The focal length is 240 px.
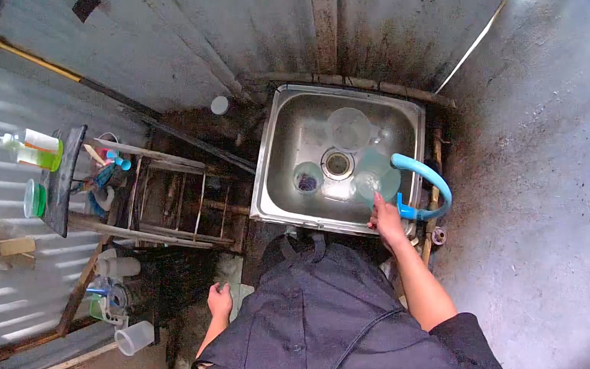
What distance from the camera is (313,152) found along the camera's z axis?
0.774m

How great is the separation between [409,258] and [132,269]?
1.092m

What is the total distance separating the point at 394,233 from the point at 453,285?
0.789 ft

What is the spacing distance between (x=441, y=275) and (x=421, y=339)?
17.14 inches

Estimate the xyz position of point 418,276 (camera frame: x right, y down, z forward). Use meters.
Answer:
(0.243, 0.176, 0.387)

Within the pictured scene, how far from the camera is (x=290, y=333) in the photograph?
8.91 inches

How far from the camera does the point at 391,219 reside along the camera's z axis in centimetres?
48.4

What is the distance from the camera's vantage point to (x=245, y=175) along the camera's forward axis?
1290 mm

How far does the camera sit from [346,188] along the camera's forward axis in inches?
30.11

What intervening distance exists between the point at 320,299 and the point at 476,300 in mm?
368

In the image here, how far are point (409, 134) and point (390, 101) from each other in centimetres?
12.1

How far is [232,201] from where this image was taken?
1.294 metres

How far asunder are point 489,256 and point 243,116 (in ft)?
3.729

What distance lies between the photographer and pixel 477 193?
0.438 metres

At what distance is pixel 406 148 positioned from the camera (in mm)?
693

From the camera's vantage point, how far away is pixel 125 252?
855mm

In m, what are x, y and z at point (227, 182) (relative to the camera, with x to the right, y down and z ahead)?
(-0.372, -0.016, 1.260)

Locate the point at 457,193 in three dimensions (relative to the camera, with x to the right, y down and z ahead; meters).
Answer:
(0.453, 0.015, 0.541)
